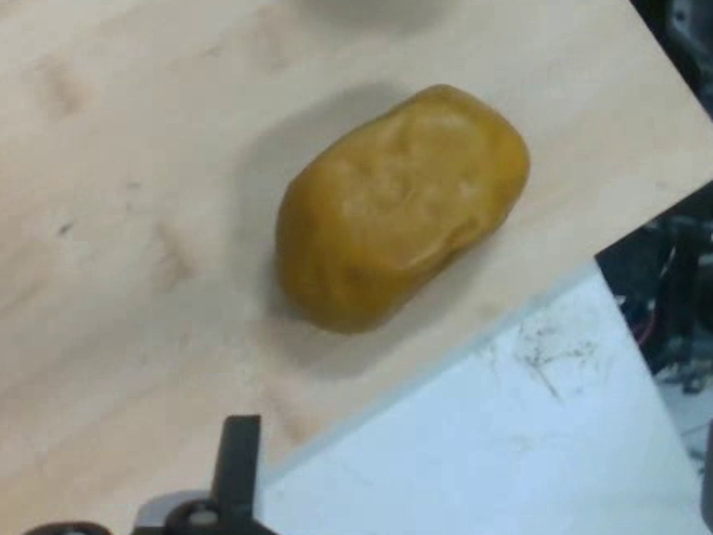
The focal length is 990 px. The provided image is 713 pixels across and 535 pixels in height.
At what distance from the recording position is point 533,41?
0.37 m

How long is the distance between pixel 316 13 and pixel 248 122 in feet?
0.16

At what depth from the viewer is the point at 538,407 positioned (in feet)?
1.21

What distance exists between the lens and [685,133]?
0.37 meters

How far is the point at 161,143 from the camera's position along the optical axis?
34.9 cm

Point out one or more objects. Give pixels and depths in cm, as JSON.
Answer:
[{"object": "yellow-brown potato", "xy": [403, 207], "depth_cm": 30.8}]

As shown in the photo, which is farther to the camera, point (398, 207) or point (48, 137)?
point (48, 137)

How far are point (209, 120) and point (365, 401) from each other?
0.11 meters

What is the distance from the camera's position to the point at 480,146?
31.6 cm

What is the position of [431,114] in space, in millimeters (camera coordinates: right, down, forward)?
(24, -49, 317)

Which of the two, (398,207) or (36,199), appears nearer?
(398,207)

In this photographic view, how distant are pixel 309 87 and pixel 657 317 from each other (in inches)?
19.41

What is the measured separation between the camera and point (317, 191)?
0.30 m

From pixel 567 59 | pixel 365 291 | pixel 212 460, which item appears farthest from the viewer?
pixel 567 59

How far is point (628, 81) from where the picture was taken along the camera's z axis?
373 mm

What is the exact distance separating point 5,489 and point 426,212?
166 mm

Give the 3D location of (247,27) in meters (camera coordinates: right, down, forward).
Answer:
(-0.039, -0.087, 0.358)

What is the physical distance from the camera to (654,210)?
1.203 feet
